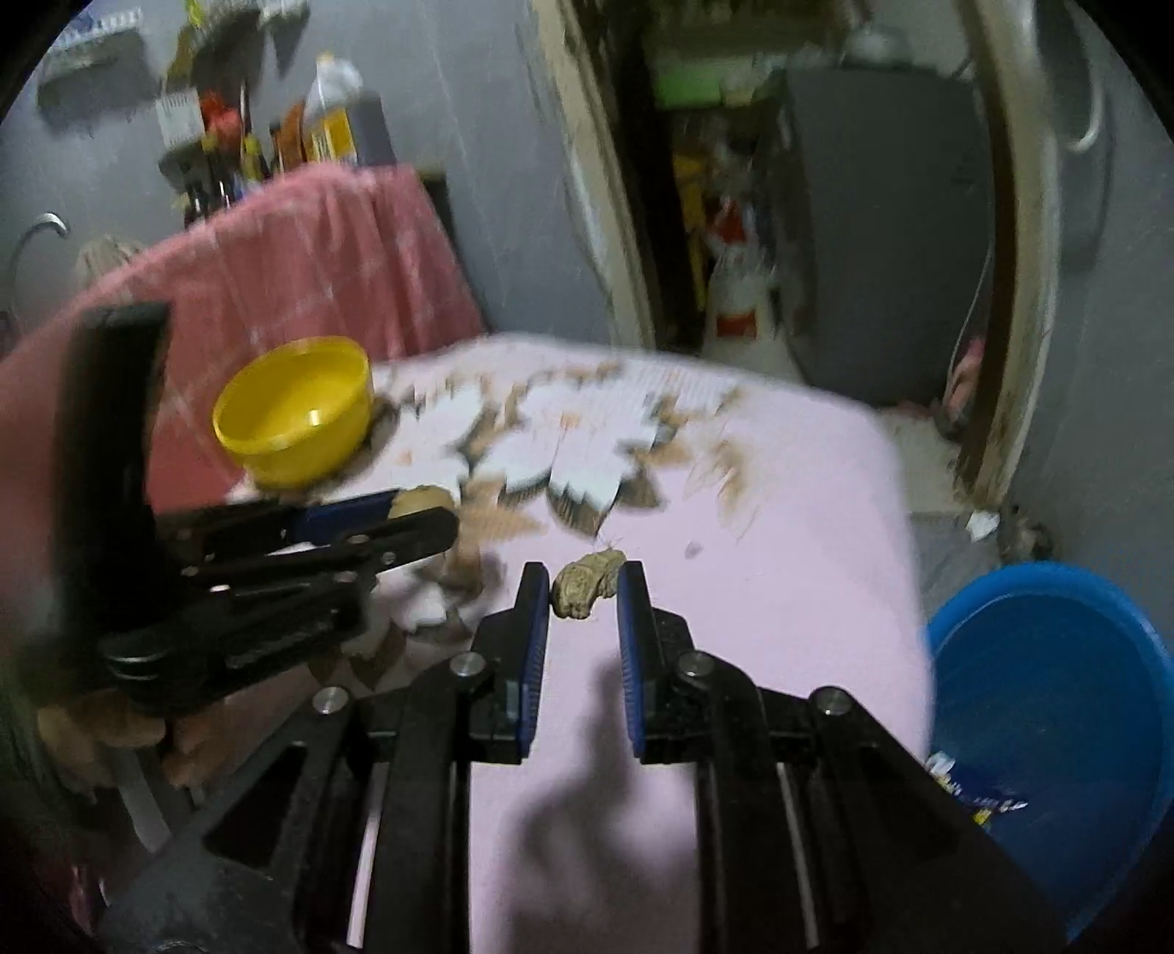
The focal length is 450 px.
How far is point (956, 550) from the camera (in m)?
0.61
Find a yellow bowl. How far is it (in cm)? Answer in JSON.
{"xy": [293, 410], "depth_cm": 34.7}
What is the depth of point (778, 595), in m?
0.16
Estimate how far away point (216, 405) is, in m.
0.30
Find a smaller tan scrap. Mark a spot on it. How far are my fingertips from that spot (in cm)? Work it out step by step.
Where the fingertips would meet: at (582, 591), depth ~ 12.9 cm
Smaller tan scrap: at (587, 587), depth ~ 12.3 cm
Ahead = object depth - fingertip depth = 12.3 - 12.9 = -0.6 cm
Right of the fingertips ~ 0.1 cm
Down from the fingertips ~ -0.3 cm
Distance = sqrt(ahead**2 + right**2 + down**2) = sqrt((-0.6)**2 + 0.1**2 + (-0.3)**2) = 0.7 cm
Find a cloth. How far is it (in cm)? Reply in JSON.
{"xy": [771, 587], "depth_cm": 16.7}
